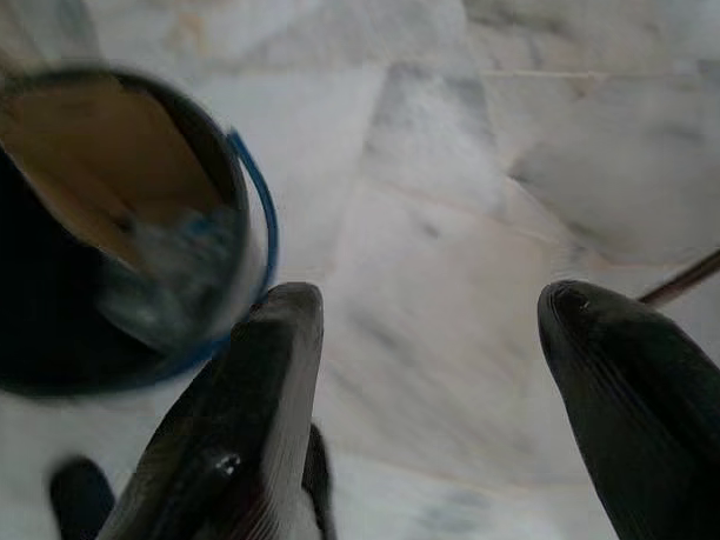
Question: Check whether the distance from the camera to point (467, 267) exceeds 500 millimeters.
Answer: yep

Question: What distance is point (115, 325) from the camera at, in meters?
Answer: 0.620 meters

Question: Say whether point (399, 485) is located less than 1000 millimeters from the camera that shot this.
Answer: yep

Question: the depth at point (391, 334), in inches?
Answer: 28.0 inches

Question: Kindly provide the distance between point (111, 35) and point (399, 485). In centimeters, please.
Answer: 85.4 centimeters

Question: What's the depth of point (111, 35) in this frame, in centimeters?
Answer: 79.6 centimeters

